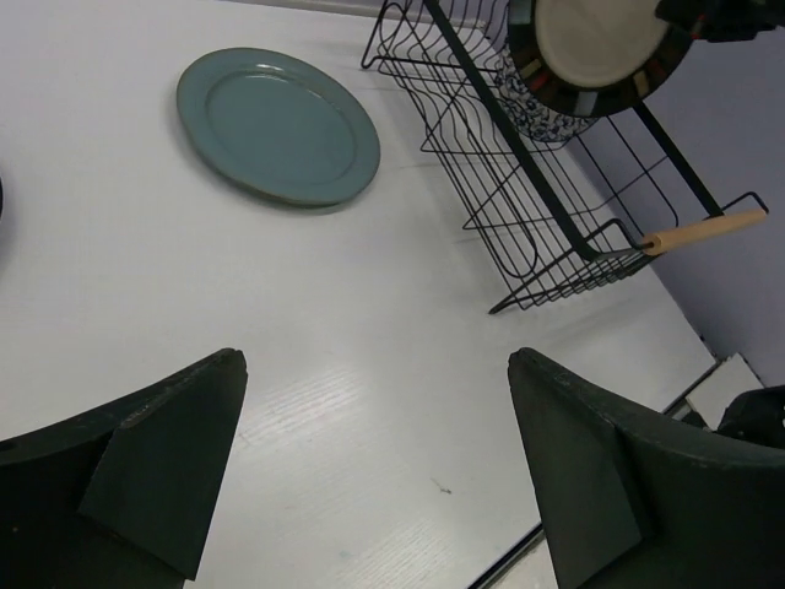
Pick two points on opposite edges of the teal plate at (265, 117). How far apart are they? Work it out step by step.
True span ≈ 22.0 cm
Edges: (178, 83), (376, 168)
Span in the image = √((376 - 178)² + (168 - 83)²) = 215 px
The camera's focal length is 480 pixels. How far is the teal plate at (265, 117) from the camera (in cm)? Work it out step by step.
Distance = focal length · true span / span in the image = 480 · 22.0 / 215 = 49.1 cm
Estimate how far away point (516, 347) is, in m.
0.542
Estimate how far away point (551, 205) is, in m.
0.436
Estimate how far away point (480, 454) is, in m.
0.455
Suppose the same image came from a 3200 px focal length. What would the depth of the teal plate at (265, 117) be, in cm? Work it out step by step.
Distance = focal length · true span / span in the image = 3200 · 22.0 / 215 = 327.4 cm
